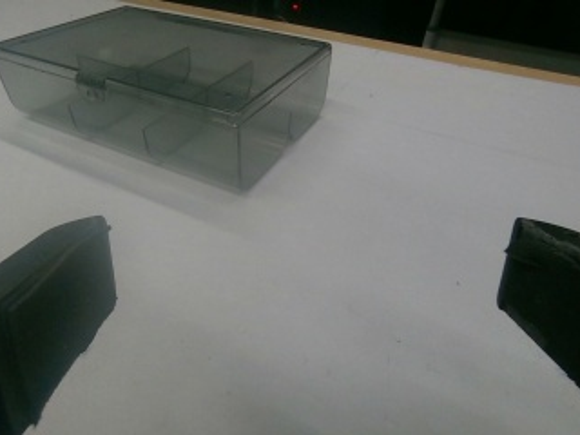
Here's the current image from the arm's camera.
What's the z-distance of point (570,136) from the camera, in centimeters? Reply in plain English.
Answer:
From the lens, point (570,136) is about 29.6 cm away.
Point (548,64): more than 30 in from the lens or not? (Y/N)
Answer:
Y
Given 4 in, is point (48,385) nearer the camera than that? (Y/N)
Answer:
Y
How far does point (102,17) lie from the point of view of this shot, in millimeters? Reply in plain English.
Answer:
The range from the camera to point (102,17) is 282 mm.
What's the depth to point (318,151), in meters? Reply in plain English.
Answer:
Relative to the camera, point (318,151) sits at a depth of 0.255 m.
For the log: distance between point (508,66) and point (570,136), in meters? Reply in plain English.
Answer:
Measured in 3D, the distance from point (508,66) to point (570,136) is 0.149 m.
